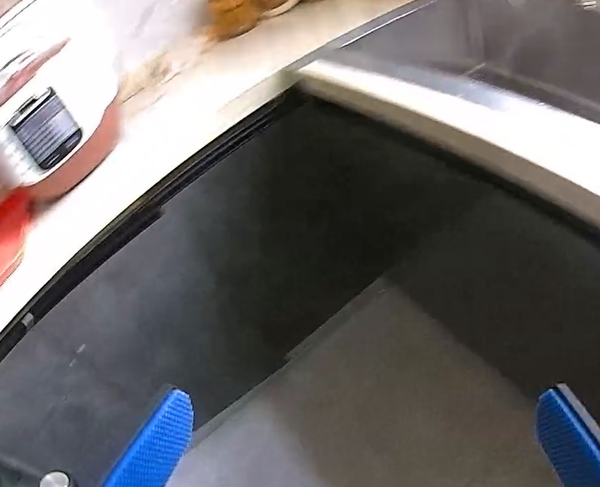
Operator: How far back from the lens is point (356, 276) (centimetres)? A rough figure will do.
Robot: It's 111cm away.
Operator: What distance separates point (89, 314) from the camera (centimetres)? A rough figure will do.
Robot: That's 73cm.
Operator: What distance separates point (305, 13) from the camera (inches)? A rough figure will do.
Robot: Maybe 36in.
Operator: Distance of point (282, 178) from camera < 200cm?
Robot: Yes
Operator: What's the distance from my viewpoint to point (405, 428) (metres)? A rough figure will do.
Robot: 0.95m.
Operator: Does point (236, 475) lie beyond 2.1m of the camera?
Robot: No
